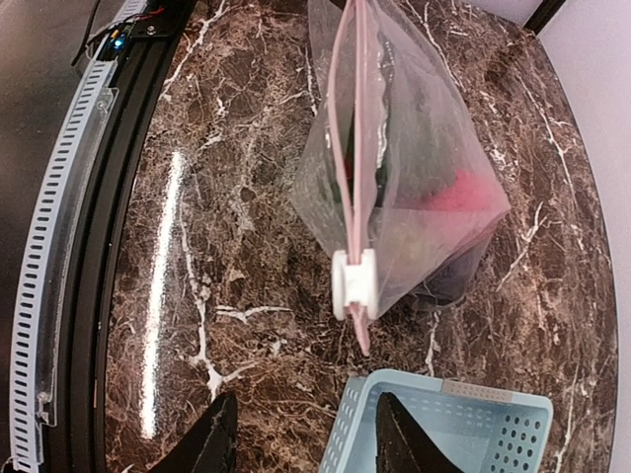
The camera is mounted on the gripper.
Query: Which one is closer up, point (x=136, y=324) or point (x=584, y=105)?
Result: point (x=136, y=324)
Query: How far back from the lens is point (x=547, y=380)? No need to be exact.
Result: about 34 cm
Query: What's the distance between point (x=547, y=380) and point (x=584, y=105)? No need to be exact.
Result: about 53 cm
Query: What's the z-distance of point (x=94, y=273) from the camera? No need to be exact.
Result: about 29 cm
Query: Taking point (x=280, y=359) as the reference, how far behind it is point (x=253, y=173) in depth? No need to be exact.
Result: about 5 cm
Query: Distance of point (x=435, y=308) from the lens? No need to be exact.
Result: about 34 cm
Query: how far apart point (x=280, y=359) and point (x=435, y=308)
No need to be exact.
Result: about 17 cm
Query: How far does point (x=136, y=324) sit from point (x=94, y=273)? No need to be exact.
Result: about 7 cm
